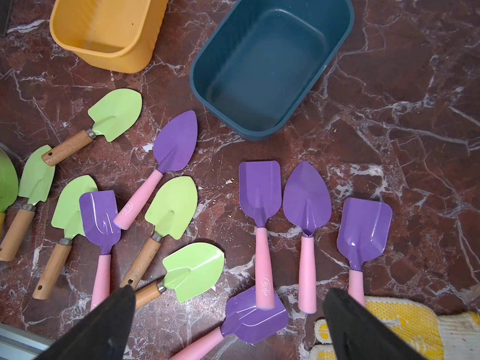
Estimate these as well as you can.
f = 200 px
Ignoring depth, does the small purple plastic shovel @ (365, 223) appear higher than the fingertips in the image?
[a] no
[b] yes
[b] yes
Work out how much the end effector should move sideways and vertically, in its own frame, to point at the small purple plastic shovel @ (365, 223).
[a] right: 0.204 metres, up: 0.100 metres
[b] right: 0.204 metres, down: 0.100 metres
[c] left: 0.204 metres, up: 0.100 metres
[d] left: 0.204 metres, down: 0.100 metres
[b] right: 0.204 metres, down: 0.100 metres
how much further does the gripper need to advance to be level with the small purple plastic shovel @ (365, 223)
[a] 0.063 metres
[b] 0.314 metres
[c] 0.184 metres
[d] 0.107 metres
[c] 0.184 metres
